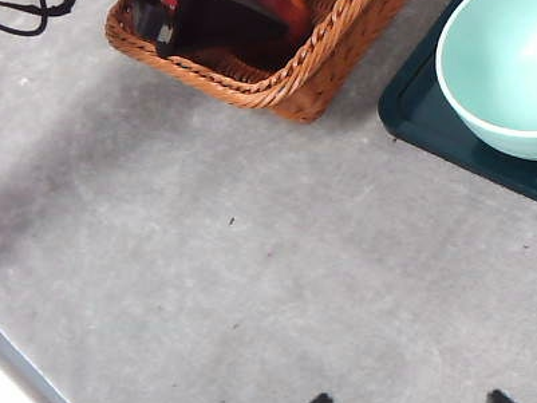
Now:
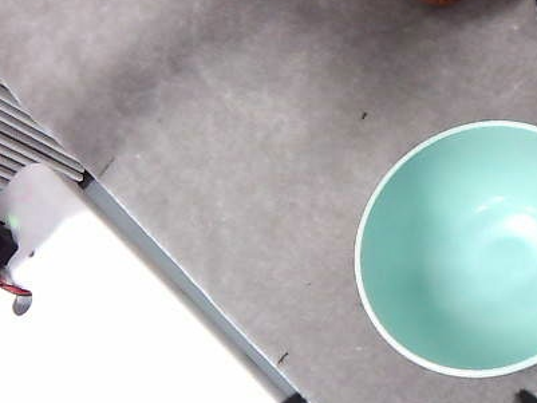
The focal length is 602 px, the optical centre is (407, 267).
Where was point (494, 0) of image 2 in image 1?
[347, 118]
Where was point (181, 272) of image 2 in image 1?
[46, 384]
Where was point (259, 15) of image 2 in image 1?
[136, 135]
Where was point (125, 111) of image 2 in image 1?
[0, 229]
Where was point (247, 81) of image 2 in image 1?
[121, 194]
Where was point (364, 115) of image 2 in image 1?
[232, 221]
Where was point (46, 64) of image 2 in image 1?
out of view
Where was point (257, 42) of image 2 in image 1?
[133, 158]
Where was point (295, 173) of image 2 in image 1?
[164, 278]
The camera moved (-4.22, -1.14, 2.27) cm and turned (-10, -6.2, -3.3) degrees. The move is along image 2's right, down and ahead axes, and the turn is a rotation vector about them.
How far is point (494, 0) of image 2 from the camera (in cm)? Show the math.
Same point in image 1: (347, 118)
Lens distortion: small
Without the rotation = (347, 118) rotated by (10, 6.2, 3.3) degrees = (423, 0)
Parallax in x = 423 - 494 = -71 px
Pixels from centre = 423 - 407 = 16 px
Depth = (focal length × move right - pixels from centre × move ahead) / parallax = (602 × (-4.22) - 16 × 2.27) / (-71) = (-2540.44 - 36.32) / (-71) = -2576.76 / (-71) = 36.3 cm
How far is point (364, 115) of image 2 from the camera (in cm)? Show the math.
Same point in image 1: (232, 221)
Lens distortion: small
Without the rotation = (232, 221) rotated by (10, 6.2, 3.3) degrees = (303, 107)
Parallax in x = 303 - 364 = -61 px
Pixels from centre = 303 - 407 = -104 px
Depth = (focal length × move right - pixels from centre × move ahead) / parallax = (602 × (-4.22) - (-104) × 2.27) / (-61) = (-2540.44 - (-236.08)) / (-61) = -2304.36 / (-61) = 37.8 cm
